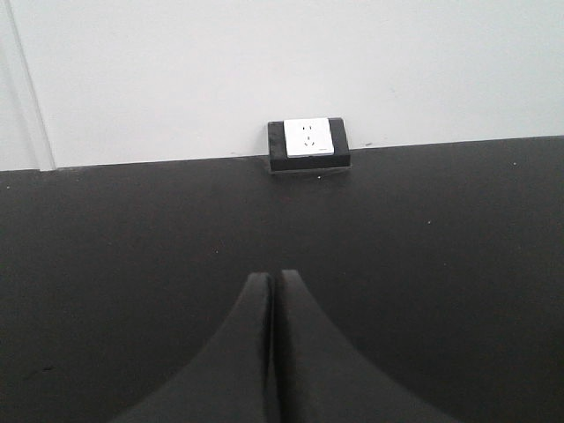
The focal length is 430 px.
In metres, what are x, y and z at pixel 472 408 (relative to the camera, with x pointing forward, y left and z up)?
(0.345, -0.159, -0.171)

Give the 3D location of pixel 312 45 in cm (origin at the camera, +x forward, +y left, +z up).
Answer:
(79.7, -7.6, 26.7)

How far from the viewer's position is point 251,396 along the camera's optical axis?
64 mm

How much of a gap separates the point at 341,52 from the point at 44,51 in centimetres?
53.3

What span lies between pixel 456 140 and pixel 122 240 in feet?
2.196

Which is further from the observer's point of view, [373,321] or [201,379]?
[373,321]

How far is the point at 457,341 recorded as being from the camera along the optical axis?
408 mm

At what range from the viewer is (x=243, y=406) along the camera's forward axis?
0.198ft

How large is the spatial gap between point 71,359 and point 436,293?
375 millimetres

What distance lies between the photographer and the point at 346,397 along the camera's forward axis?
63 millimetres

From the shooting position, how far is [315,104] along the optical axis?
2.771 ft

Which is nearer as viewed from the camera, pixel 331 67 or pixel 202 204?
pixel 202 204

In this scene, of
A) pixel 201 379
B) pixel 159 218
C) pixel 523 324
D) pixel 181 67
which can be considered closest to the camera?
pixel 201 379

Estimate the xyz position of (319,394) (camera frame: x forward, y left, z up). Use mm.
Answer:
(64, -7, -30)

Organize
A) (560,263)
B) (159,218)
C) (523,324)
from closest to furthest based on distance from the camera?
(523,324) < (560,263) < (159,218)

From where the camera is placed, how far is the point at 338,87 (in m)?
0.832

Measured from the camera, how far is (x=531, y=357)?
15.22 inches

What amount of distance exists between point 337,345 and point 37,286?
0.536 metres

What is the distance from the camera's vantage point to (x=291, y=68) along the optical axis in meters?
0.813

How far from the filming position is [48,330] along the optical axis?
1.486 feet

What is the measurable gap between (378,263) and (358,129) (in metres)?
0.406

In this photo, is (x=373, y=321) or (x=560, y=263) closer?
(x=373, y=321)

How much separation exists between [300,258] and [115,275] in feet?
0.745
